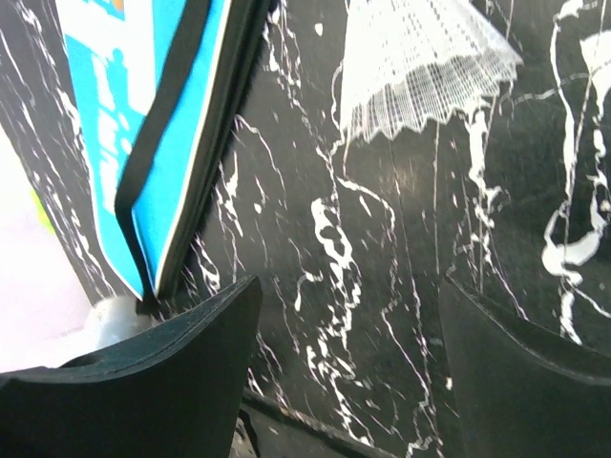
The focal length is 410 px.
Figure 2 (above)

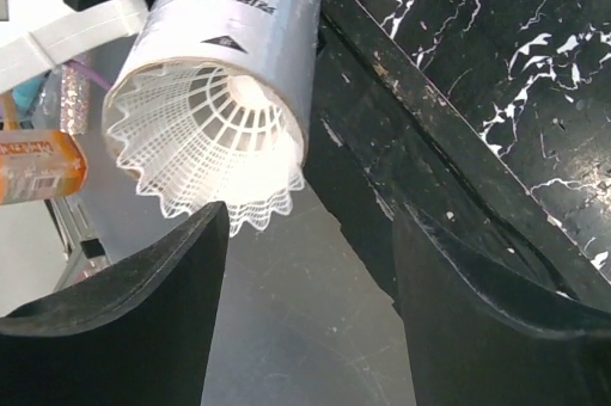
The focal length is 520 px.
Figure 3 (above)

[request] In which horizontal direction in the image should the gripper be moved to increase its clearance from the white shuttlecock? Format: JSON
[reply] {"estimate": "right"}
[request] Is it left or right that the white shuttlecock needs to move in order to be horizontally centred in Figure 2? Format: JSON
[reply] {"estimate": "left"}
